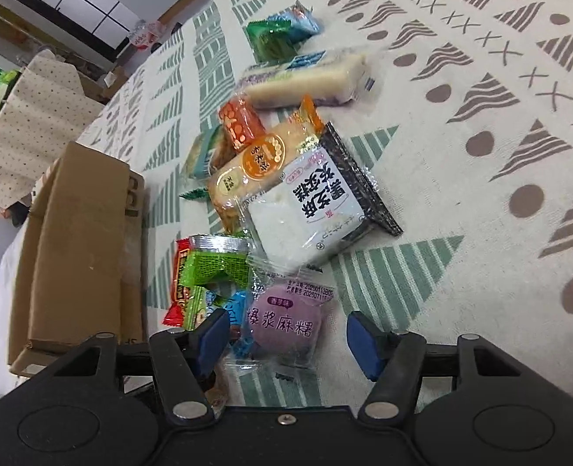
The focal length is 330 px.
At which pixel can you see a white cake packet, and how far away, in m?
[308,208], 0.163 m

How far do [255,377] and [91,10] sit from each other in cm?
347.0

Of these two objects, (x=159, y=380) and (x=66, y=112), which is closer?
(x=159, y=380)

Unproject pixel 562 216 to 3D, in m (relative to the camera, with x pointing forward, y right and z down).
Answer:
(0.097, 0.112, -0.007)

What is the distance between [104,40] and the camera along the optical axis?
248.5 centimetres

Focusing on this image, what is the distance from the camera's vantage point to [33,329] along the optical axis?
161mm

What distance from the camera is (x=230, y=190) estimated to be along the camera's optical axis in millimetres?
208

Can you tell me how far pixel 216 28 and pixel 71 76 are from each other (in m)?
0.76

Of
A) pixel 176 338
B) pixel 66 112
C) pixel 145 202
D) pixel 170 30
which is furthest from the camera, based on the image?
pixel 170 30

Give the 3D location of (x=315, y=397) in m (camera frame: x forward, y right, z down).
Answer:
(0.156, 0.015, 0.086)

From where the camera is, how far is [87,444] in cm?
4.0

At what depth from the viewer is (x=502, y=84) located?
0.467ft

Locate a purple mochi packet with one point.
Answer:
(284, 325)

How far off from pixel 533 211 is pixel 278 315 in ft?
0.42

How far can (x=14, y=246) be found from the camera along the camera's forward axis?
841 mm

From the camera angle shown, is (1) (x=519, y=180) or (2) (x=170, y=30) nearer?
(1) (x=519, y=180)

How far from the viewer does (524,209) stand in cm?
11.2

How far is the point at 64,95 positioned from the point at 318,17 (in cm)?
90.3

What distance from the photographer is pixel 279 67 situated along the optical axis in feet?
0.77
